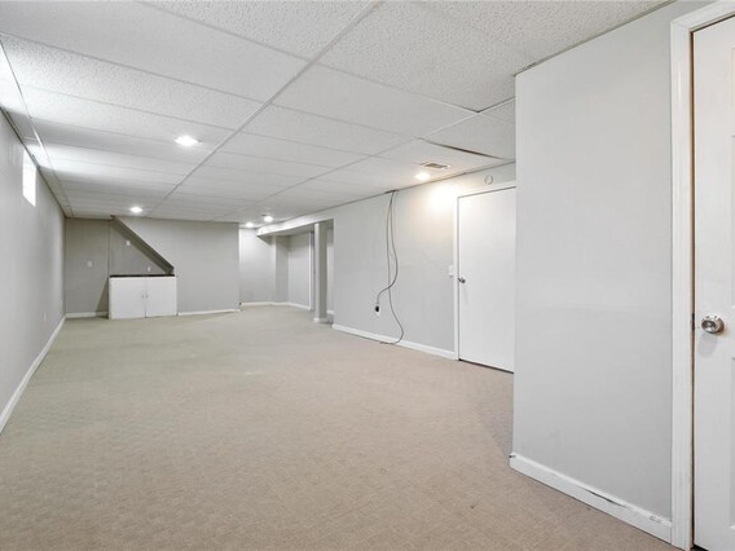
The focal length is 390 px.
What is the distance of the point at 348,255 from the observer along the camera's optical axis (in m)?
6.81

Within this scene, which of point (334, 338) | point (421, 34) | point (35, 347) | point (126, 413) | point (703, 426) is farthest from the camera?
point (334, 338)

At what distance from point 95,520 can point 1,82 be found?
2.46 meters

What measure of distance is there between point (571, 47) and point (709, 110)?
738mm

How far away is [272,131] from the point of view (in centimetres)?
317

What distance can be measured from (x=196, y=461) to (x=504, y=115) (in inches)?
119

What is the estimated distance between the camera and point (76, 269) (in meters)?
9.12

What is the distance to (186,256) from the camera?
945 centimetres

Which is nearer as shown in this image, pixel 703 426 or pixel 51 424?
pixel 703 426

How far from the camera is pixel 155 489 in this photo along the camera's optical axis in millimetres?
1992

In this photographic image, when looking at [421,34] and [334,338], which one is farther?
[334,338]

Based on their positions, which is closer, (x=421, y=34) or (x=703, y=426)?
(x=703, y=426)

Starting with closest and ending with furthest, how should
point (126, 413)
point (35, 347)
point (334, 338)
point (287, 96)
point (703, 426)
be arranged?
point (703, 426), point (287, 96), point (126, 413), point (35, 347), point (334, 338)

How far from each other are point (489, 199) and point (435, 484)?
3.18m

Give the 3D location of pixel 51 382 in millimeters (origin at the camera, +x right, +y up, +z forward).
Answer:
(-3015, -1018, 3855)

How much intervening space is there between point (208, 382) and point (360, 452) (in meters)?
2.11

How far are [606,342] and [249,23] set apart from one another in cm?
217

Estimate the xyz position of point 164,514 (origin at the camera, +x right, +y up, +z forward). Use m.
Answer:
(-0.91, -1.07, 1.80)

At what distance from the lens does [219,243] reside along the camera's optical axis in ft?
32.4

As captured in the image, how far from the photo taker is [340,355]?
504cm

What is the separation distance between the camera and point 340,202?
6653 millimetres

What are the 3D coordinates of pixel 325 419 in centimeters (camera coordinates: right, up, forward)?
(-30, -105, 288)

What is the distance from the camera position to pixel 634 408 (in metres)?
1.68
